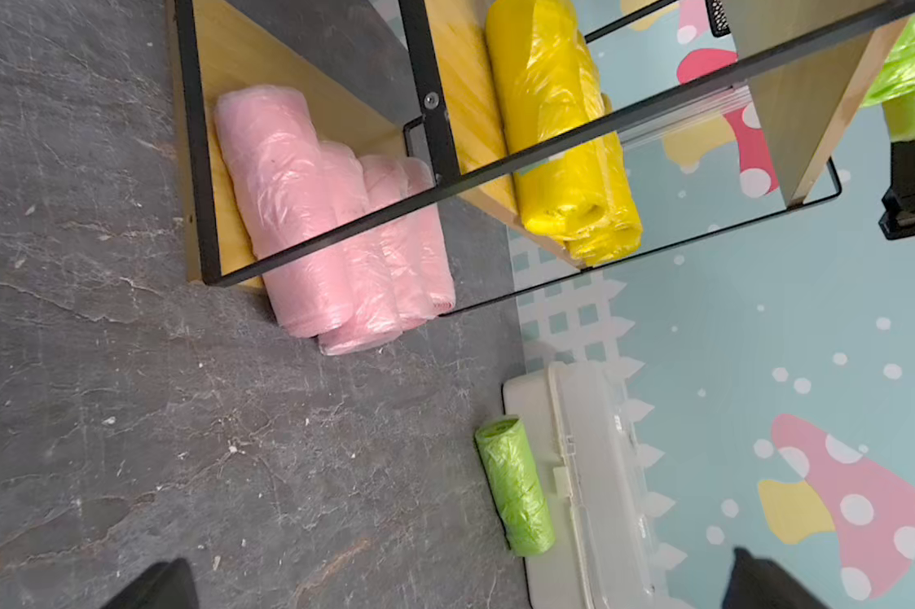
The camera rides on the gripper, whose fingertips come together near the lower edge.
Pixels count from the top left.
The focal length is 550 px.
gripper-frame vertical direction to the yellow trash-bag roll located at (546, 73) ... up
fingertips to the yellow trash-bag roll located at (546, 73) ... 268 mm
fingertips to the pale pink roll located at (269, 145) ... 288 mm
